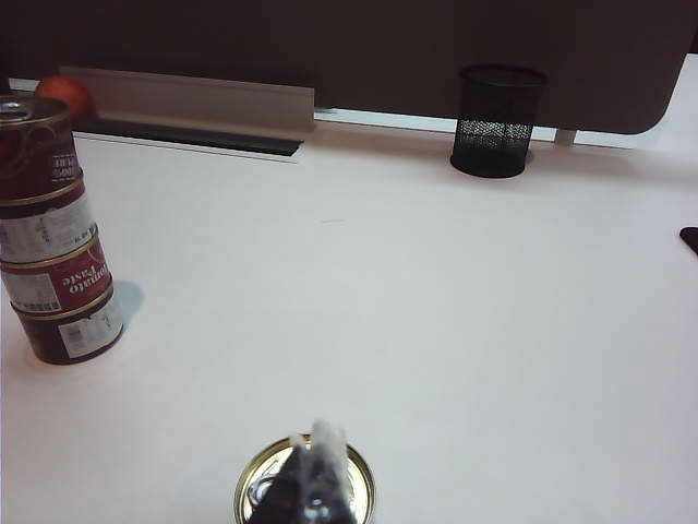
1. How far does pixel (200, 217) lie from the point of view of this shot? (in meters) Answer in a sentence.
In camera coordinates, pixel (200, 217) has a depth of 0.451 m.
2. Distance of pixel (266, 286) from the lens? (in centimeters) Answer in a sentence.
From where the picture was taken, pixel (266, 286) is about 36.8 cm away.
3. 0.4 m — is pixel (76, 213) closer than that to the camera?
Yes.
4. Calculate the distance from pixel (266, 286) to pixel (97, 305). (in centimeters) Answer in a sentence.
Pixel (266, 286) and pixel (97, 305) sit about 11.4 cm from each other.
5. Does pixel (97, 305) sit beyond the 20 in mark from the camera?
No.
